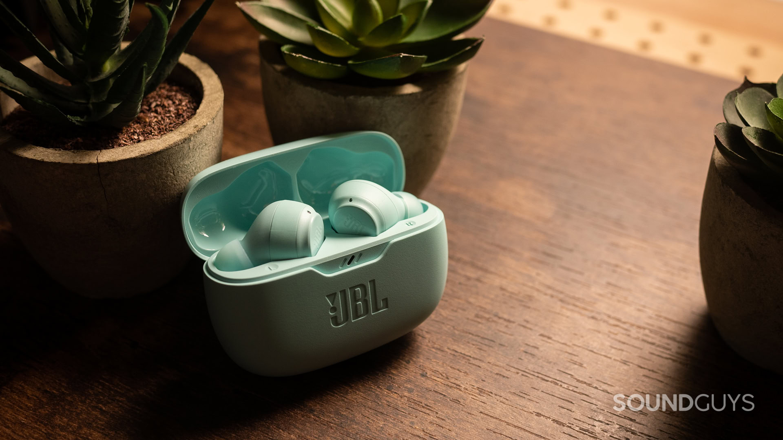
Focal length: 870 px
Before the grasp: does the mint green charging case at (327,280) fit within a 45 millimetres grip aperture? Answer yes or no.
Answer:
no
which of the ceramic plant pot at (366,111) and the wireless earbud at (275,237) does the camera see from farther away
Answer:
the ceramic plant pot
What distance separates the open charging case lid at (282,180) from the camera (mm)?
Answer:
229 millimetres
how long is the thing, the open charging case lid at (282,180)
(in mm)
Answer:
60 millimetres
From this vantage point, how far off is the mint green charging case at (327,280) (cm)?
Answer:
20.5 centimetres
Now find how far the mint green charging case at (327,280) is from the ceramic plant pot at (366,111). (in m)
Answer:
0.053 metres
